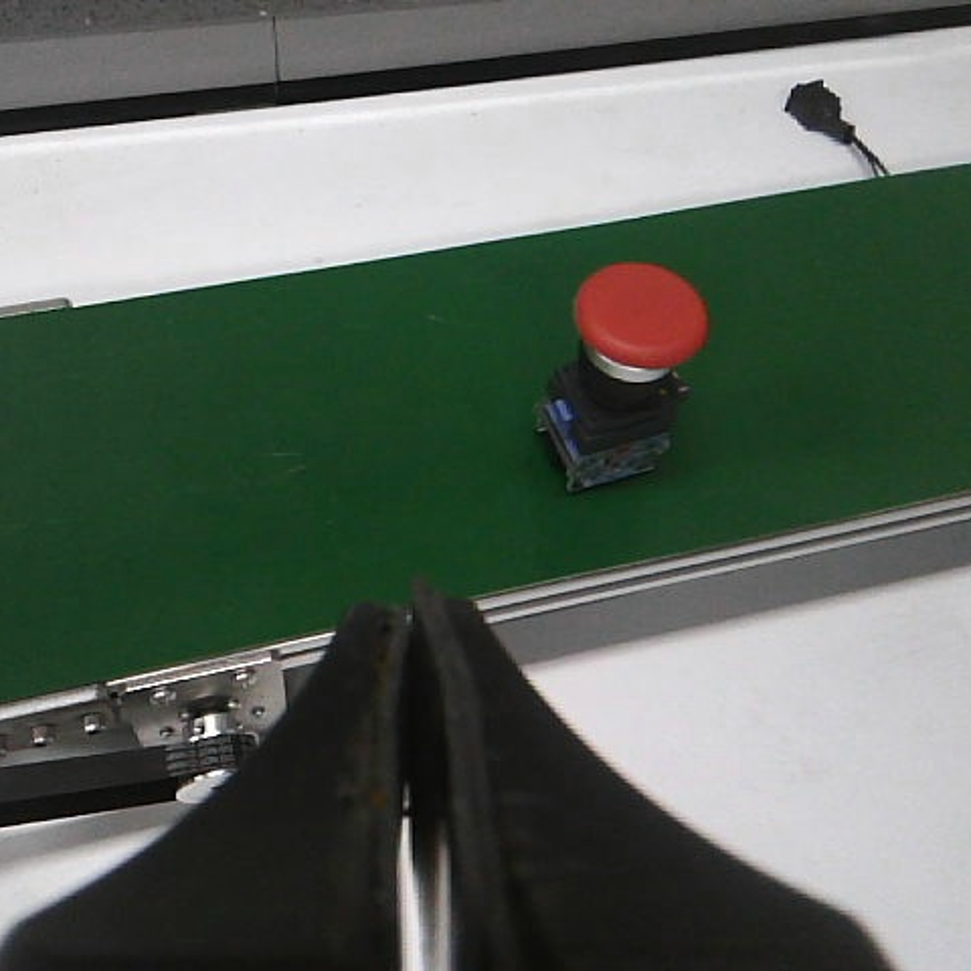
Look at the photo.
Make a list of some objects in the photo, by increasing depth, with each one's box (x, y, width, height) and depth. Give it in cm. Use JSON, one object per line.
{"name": "black plastic part", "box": [413, 591, 475, 380], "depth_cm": 6.5}
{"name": "red push button", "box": [575, 263, 133, 105], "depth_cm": 27.8}
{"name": "black plastic part", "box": [546, 352, 144, 101], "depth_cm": 30.6}
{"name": "black plastic part", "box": [166, 734, 91, 45], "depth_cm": 30.8}
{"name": "black cable connector", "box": [785, 79, 105, 97], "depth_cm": 53.9}

